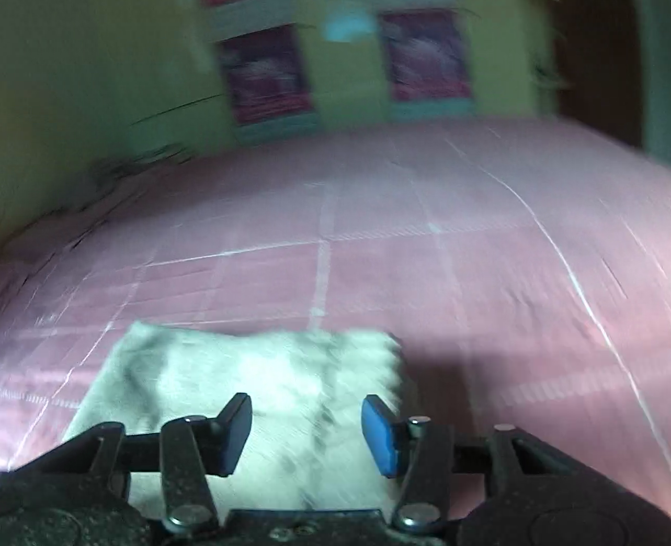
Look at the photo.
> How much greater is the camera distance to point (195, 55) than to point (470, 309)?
Around 126.6 centimeters
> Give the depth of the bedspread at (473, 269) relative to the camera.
Around 45.6 centimeters
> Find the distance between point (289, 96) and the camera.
Around 180.8 centimeters
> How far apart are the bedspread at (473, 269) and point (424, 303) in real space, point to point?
Around 8.9 centimeters
